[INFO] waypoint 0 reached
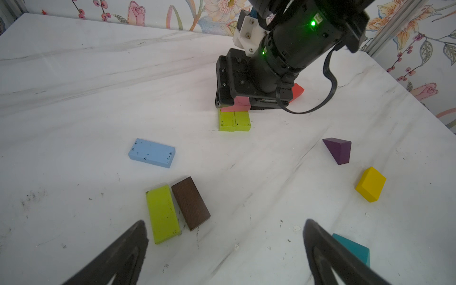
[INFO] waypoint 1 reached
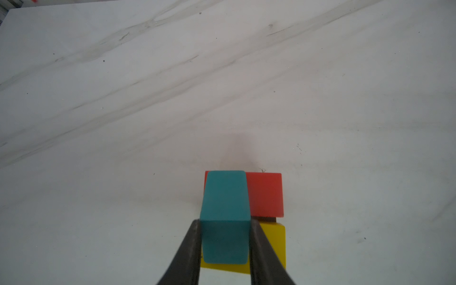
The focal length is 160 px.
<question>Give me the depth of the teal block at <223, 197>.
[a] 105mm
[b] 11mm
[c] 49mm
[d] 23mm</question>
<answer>[a] 105mm</answer>
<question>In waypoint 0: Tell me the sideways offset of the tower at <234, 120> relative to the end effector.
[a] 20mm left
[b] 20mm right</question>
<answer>[b] 20mm right</answer>
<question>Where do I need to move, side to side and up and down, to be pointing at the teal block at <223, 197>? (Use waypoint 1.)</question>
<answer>0mm left and 8mm up</answer>
